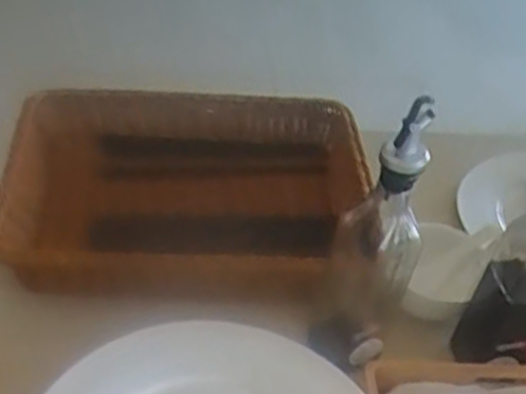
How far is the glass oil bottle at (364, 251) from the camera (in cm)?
55.3
